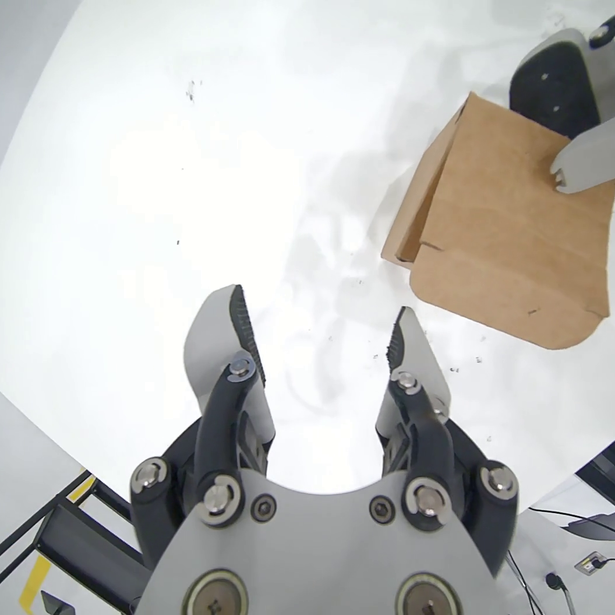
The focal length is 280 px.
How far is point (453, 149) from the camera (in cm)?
12.0
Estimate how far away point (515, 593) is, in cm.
104.5
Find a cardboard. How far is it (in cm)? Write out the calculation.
Location: (513, 255)
Opposite edges: (478, 321), (559, 134)
Apparent size = √((559 − 478)² + (321 − 134)²) = 204 px
Physical size ≈ 9.3 cm
Distance from the camera = focal length × physical size ÷ apparent size = 280 × 9.3 ÷ 204 = 12.8 cm
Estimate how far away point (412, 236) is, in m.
0.131
